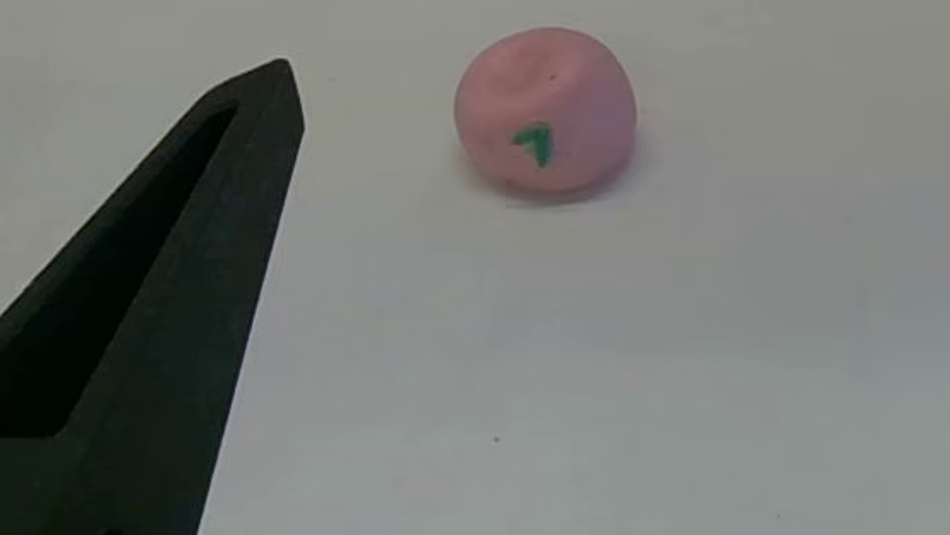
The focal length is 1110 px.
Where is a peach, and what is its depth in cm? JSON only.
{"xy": [544, 115], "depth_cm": 35.0}
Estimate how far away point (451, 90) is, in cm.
41.8
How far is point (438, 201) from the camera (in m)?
0.37
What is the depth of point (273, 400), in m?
0.31
